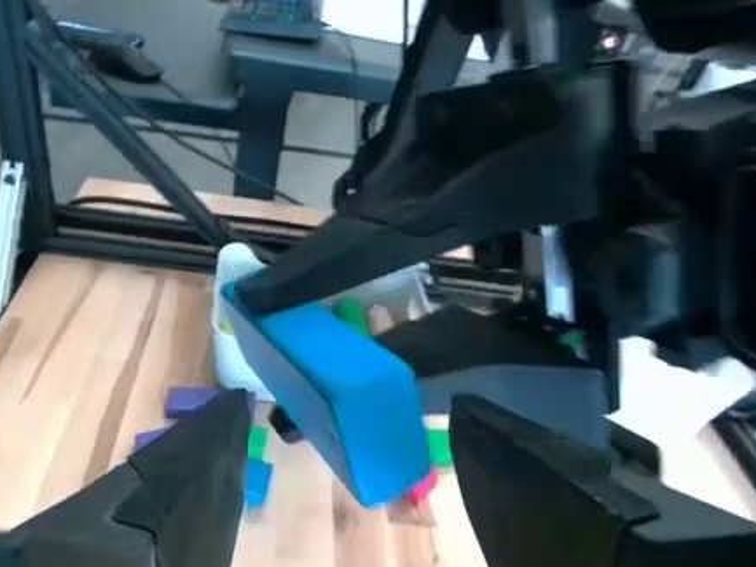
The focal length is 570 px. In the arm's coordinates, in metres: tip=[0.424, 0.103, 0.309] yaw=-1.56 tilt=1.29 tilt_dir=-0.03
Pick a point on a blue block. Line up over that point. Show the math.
Blue block: at (257, 498)
Going straight down, the gripper lands: below the picture
Error right in the picture: about -0.001 m
Error up in the picture: about 0.180 m
Picture right, in the arm's axes = (cos(yaw), sin(yaw)) = (cos(-1.56), sin(-1.56)) = (0.011, -1.000)
Picture up, in the arm's axes = (-sin(yaw), cos(yaw)) = (1.000, 0.011)
Move = error right * picture right + error up * picture up = -0.001 * (0.011, -1.000) + 0.180 * (1.000, 0.011) = (0.180, 0.003) m
Target = tip + move = (0.424, 0.103) + (0.180, 0.003) = (0.604, 0.106) m
Distance to move = sqrt(0.180^2 + 0.003^2) = 0.180 m
Lined up before the move (within 0.02 m)? 0.180 >= 0.02, so no
